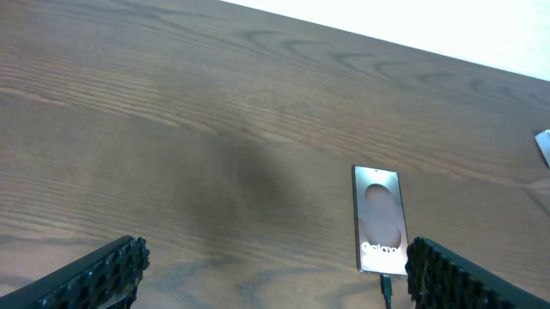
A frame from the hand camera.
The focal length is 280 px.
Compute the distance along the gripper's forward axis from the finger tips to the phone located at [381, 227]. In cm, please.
24.5 cm
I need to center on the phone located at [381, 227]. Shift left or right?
Right
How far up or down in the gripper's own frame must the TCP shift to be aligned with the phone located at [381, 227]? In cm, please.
Down: 20.1 cm
